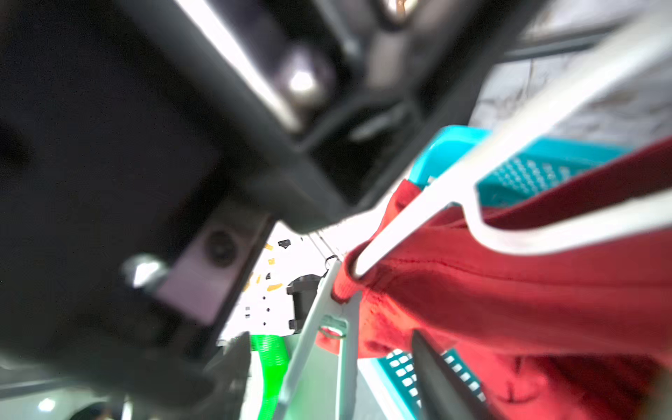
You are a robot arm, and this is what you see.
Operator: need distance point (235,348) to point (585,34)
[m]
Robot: Just about 0.378 m.
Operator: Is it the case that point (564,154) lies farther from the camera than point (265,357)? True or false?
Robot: false
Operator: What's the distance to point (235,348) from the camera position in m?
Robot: It's about 0.082 m away.
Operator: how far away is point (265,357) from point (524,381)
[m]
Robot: Best guess: 0.629 m.
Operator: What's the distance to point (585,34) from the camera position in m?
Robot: It's roughly 0.229 m from the lens.
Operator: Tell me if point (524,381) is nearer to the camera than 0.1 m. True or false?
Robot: false
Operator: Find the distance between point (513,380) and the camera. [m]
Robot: I'd estimate 0.164 m.
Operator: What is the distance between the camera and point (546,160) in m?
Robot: That's 0.170 m.
